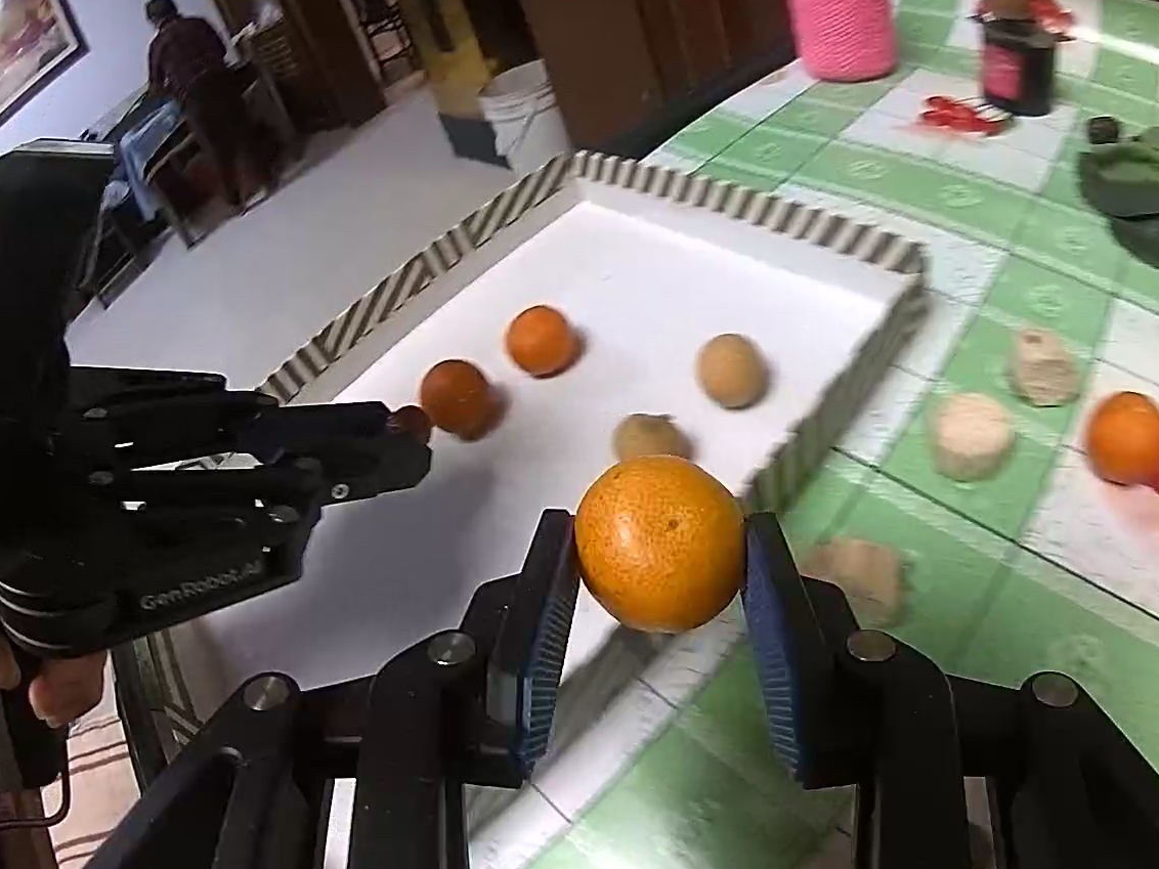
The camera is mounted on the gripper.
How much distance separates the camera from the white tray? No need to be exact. 32 cm.
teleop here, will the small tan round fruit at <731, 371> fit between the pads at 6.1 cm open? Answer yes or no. Yes.
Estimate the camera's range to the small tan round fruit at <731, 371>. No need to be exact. 23 cm.
